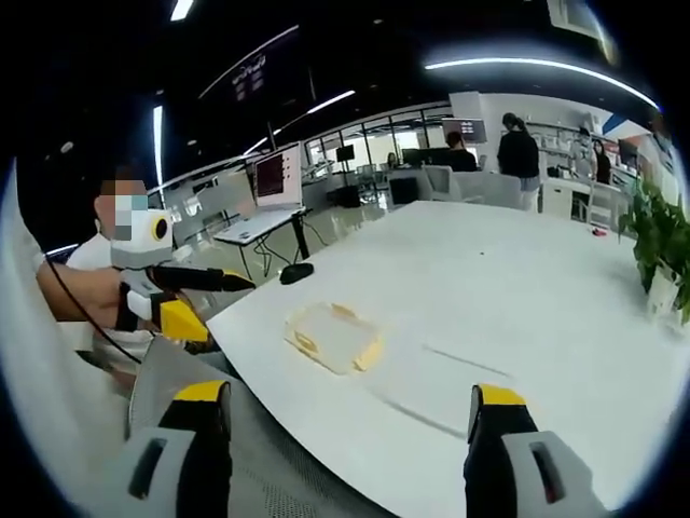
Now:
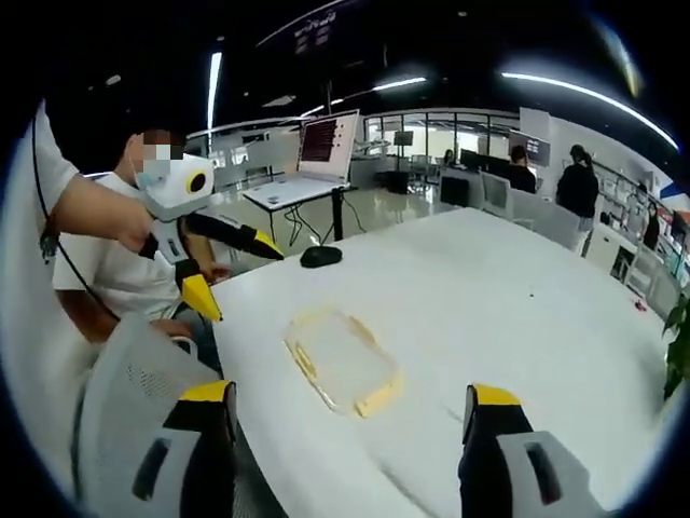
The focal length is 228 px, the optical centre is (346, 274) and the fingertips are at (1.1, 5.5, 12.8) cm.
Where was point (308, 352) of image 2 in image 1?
[308, 336]
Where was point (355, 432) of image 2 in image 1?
[358, 384]
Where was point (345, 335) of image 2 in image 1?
[331, 319]
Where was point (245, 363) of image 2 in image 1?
[256, 364]
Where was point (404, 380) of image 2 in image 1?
[388, 335]
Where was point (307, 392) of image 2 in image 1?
[313, 368]
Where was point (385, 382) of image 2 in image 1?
[372, 341]
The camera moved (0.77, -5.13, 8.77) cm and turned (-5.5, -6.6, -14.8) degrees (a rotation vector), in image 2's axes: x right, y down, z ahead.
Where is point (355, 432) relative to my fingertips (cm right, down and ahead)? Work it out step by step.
Same point in image 1: (358, 384)
Lens distortion: too large to triangulate
Estimated depth ≈ 21.3 cm
Right of the camera ≈ 1.0 cm
Down from the camera ≈ 17.8 cm
From the fingertips = (right, down, depth) - fingertips = (1.0, 17.8, 21.3) - (1.1, 5.5, 12.8) = (-0.1, 12.3, 8.5) cm
Between the fingers? no
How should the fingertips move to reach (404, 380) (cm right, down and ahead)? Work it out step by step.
Same point in image 1: (388, 335)
Lens distortion: too large to triangulate
Estimated depth ≈ 27.1 cm
Right of the camera ≈ 7.8 cm
Down from the camera ≈ 13.9 cm
From the fingertips = (right, down, depth) - fingertips = (7.8, 13.9, 27.1) - (1.1, 5.5, 12.8) = (6.7, 8.4, 14.3) cm
Between the fingers? no
